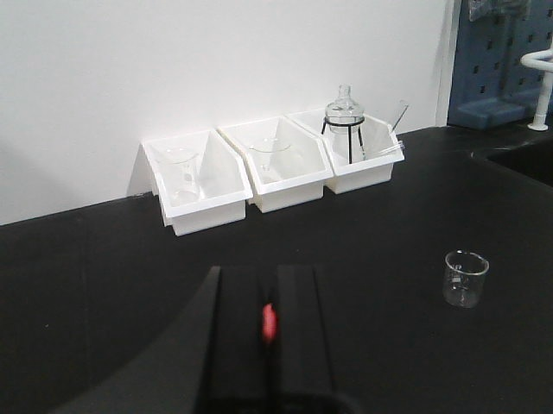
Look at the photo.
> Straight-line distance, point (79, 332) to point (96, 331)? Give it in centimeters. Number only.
2.2
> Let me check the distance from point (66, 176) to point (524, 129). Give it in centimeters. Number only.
106.6
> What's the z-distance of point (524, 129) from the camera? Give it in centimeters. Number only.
107.1
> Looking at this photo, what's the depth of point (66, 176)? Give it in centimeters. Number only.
83.5
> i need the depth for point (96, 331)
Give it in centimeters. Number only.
55.7
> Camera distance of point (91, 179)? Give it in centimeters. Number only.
85.5
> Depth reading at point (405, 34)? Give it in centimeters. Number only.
100.1
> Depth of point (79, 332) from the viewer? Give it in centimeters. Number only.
55.7
